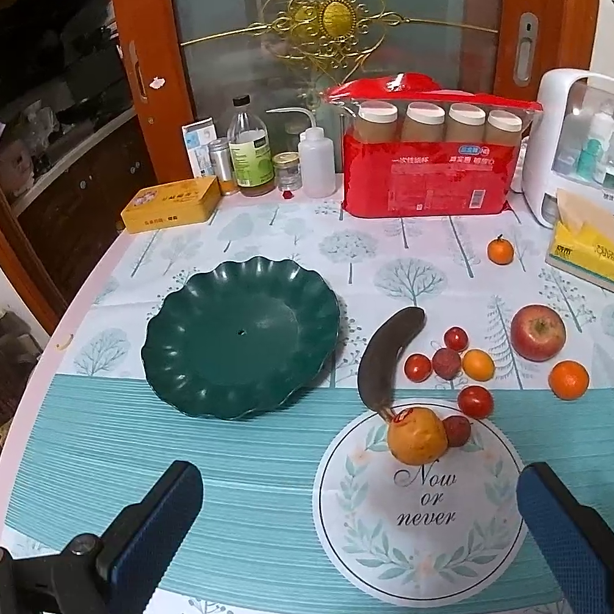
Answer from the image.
To end up at the apple, should the yellow-orange pear-like fruit located at (x=417, y=435) be nudged left or right?
A. right
B. left
Answer: A. right
The tissue pack stays where it is. Does the blackened banana need to be moved left or right to reach it?
A. left
B. right
Answer: B. right
Relative to where the yellow-orange pear-like fruit located at (x=417, y=435) is, is the white organiser located at (x=602, y=152) farther from the lens or closer to it?
A. farther
B. closer
Answer: A. farther
Toward which side of the frame must the blackened banana be moved to get to the smaller mandarin? Pick left or right.
A. right
B. left
Answer: A. right
Someone wants to drag the green plate located at (x=212, y=385) to the apple. Do they drag it right or left in the picture?
A. right
B. left
Answer: A. right
Which direction, right or left, would a robot push the apple to get it to the red package?
A. left
B. right
Answer: A. left
